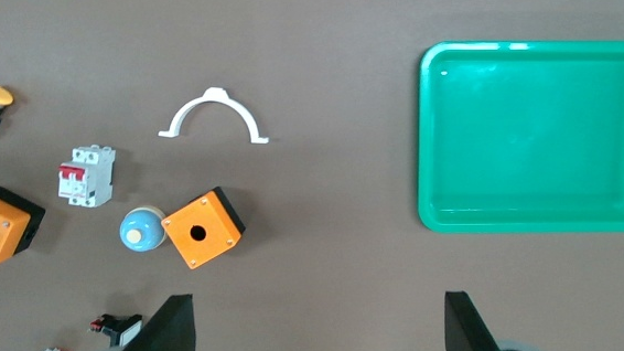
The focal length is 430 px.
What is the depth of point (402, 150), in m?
0.612
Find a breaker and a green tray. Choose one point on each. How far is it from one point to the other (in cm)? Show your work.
Breaker: pixel (86, 176), depth: about 55.3 cm
Green tray: pixel (539, 133), depth: about 60.7 cm
Difference in the image plane: about 61.8 cm
Depth difference = 60.7 - 55.3 = 5.4 cm
Distance = sqrt(difference in the image plane^2 + depth difference^2) = sqrt(61.8^2 + 5.4^2) = 62.0 cm
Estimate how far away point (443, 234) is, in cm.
62.9
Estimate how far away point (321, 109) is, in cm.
60.4
